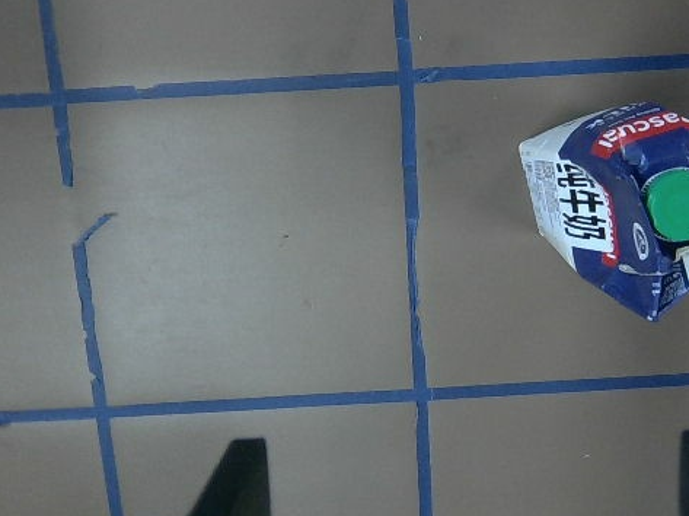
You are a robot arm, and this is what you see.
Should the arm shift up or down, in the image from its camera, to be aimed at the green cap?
Should be up.
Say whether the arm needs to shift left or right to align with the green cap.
From what I can see, right.
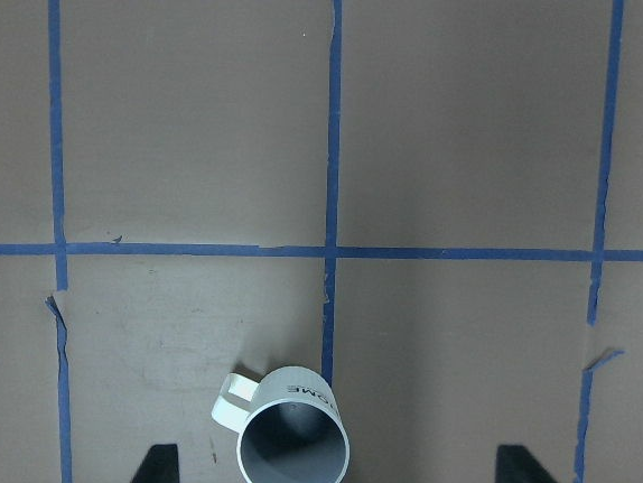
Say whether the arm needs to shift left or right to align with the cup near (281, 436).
From what I can see, left.
